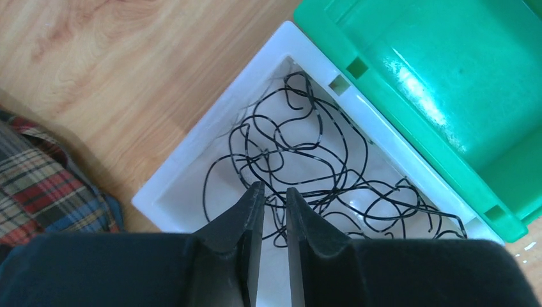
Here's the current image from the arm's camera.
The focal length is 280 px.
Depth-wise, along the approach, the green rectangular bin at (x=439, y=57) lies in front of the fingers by 83 millimeters.
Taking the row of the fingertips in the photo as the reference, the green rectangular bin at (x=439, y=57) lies above it.
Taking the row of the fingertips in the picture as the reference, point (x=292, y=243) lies below it.
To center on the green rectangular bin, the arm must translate right.
